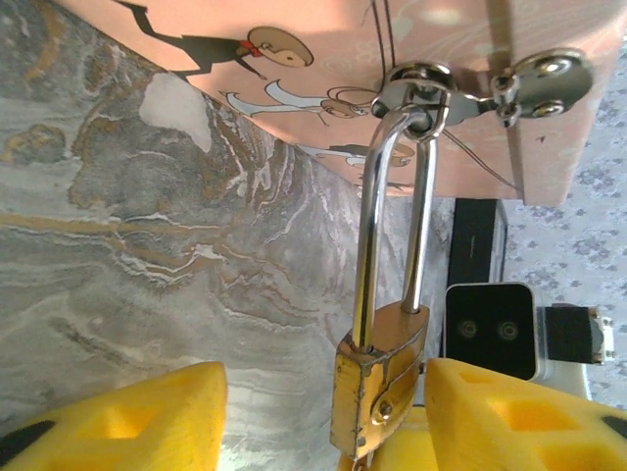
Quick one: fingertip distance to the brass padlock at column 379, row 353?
About 1.9 centimeters.
